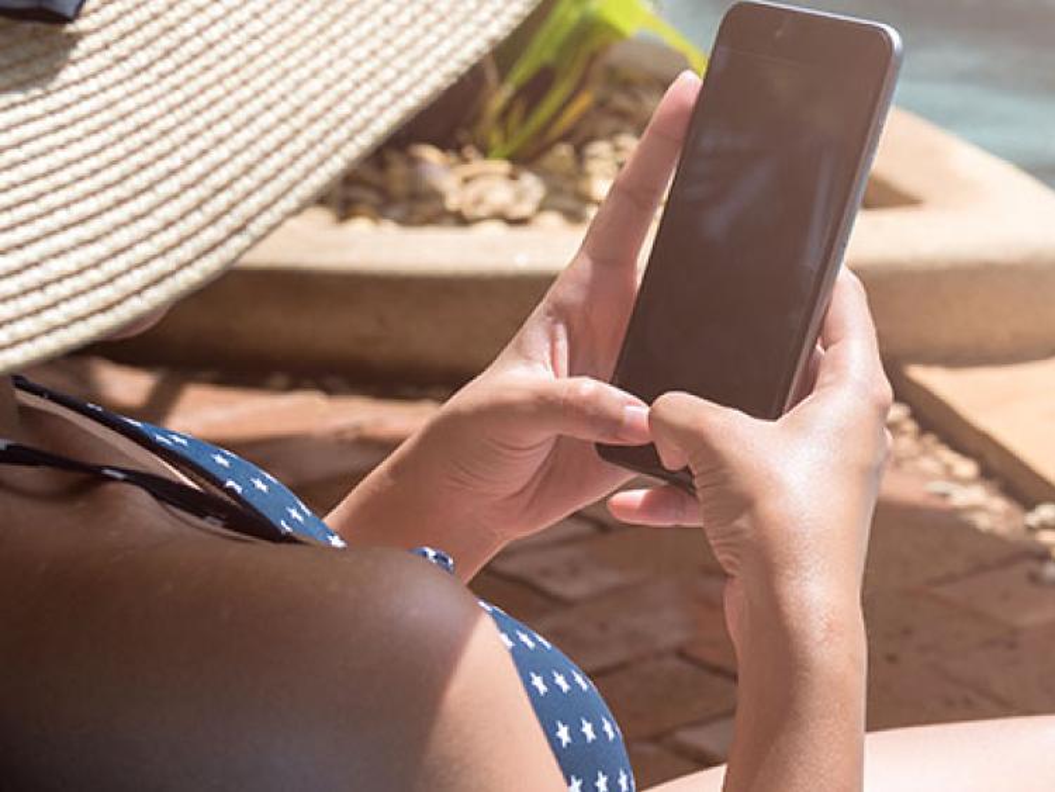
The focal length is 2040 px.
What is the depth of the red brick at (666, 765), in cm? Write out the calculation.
Opposite edges: (633, 768), (704, 768)
Physical span ≈ 8.8 cm
Apparent span = 704 - 633 = 71 px
Depth = focal length × physical span / apparent span = 2040 × 8.8 / 71 = 252.8 cm
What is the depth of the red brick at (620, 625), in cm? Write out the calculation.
Opposite edges: (538, 631), (719, 598)
Physical span ≈ 26.1 cm
Apparent span = √((719 - 538)² + (631 - 598)²) = 184 px
Depth = focal length × physical span / apparent span = 2040 × 26.1 / 184 = 289.4 cm
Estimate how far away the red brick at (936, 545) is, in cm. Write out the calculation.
Opposite edges: (871, 539), (1025, 555)
Physical span ≈ 24.2 cm
Apparent span = √((1025 - 871)² + (555 - 539)²) = 155 px
Depth = focal length × physical span / apparent span = 2040 × 24.2 / 155 = 318.5 cm
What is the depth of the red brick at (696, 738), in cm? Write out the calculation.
Opposite edges: (666, 744), (733, 724)
Physical span ≈ 8.8 cm
Apparent span = √((733 - 666)² + (744 - 724)²) = 70 px
Depth = focal length × physical span / apparent span = 2040 × 8.8 / 70 = 256.5 cm
